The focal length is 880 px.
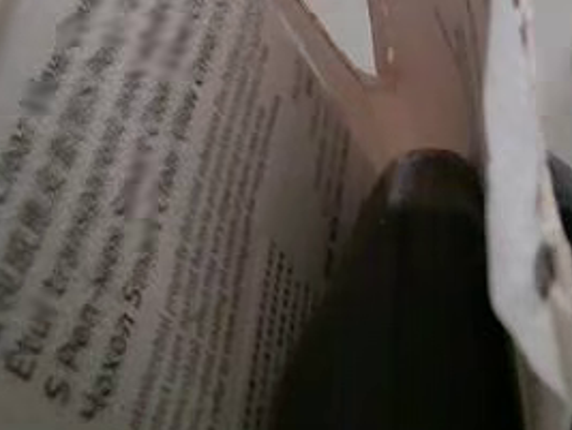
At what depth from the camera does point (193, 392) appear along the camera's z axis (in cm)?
7.7

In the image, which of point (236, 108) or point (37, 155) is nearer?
point (37, 155)

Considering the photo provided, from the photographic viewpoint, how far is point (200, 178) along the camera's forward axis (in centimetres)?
8.5

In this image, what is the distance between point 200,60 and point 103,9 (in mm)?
12

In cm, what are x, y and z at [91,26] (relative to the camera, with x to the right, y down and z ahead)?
(-1.7, -1.7, 7.9)

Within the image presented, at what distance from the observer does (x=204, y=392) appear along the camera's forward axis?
7.7cm

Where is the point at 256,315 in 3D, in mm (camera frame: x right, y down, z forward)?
(-3, 9, 85)

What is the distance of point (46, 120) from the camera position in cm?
7.3

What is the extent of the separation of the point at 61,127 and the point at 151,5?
18mm

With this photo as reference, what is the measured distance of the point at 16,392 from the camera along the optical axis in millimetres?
67

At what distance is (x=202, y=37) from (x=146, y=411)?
38mm

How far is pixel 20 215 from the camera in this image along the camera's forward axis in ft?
0.228

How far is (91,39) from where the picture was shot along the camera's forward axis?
0.078 m

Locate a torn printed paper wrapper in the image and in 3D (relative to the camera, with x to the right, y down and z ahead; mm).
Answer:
[140,223], at (-12, 1, 77)

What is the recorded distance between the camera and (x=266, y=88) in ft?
0.324

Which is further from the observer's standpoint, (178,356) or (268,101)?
(268,101)
